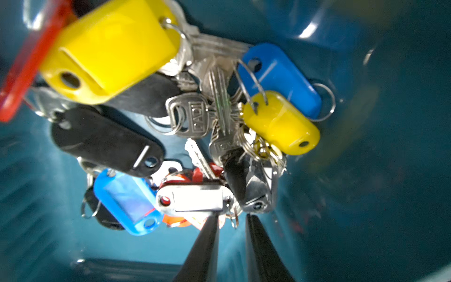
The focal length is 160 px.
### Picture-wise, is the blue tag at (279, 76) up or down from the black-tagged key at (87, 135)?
up

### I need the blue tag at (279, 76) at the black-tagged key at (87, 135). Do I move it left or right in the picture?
left

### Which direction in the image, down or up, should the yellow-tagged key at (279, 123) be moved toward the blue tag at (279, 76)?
up

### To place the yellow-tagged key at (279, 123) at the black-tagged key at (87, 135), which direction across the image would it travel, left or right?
left

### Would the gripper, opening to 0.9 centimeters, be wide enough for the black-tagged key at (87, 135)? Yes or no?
No

